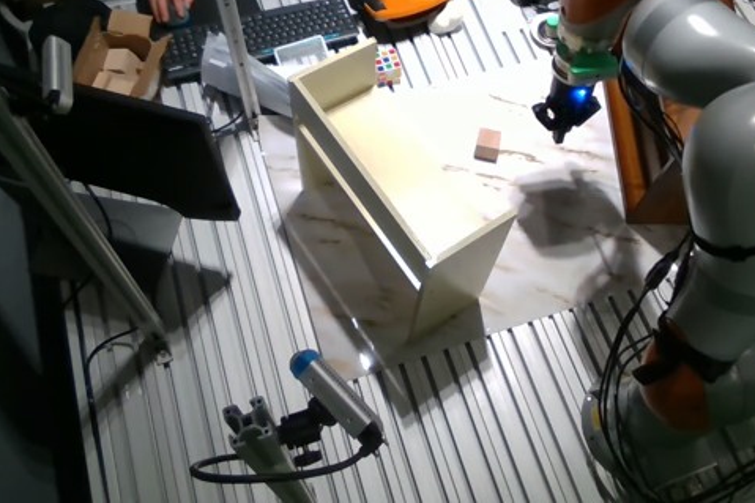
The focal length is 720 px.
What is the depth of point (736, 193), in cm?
76.8
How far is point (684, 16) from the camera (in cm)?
87.4
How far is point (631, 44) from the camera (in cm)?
92.9
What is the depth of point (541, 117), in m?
1.273
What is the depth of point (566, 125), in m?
1.318
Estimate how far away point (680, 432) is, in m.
0.983
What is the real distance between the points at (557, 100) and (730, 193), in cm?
52.4
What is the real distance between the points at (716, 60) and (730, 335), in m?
0.340
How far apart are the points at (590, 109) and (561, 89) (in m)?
0.105
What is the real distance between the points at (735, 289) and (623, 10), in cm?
44.3
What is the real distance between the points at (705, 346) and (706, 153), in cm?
28.0
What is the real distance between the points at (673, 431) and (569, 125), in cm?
57.3
